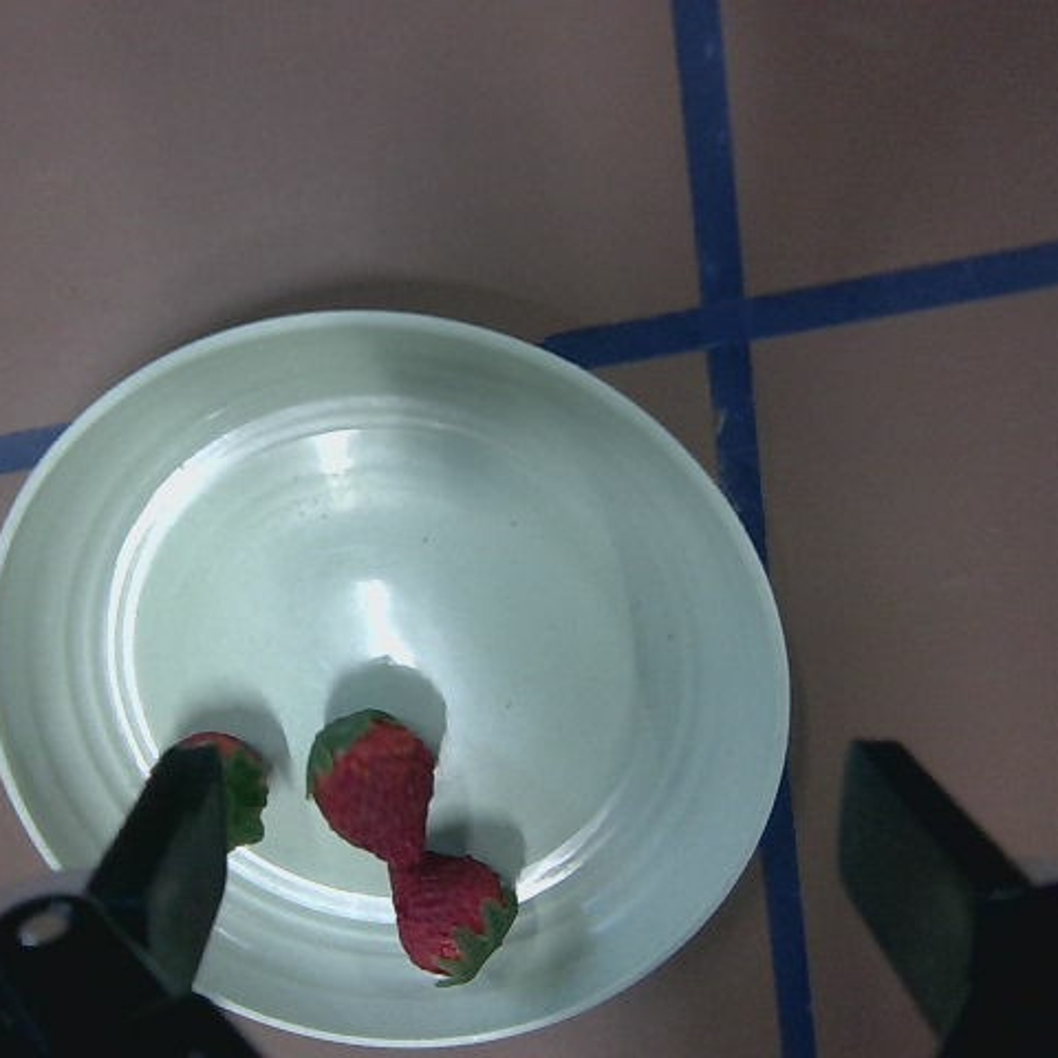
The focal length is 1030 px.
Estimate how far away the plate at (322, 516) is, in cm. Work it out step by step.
Actual span ~ 19.6 cm
Opposite edges: (81, 415), (696, 931)
Span in the image = sqrt((696 - 81)**2 + (931 - 415)**2) = 803 px
Depth = focal length * actual span / span in the image = 1030 * 19.6 / 803 = 25.1 cm
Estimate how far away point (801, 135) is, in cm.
22.4
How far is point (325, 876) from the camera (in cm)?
29.1
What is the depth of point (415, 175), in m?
0.232
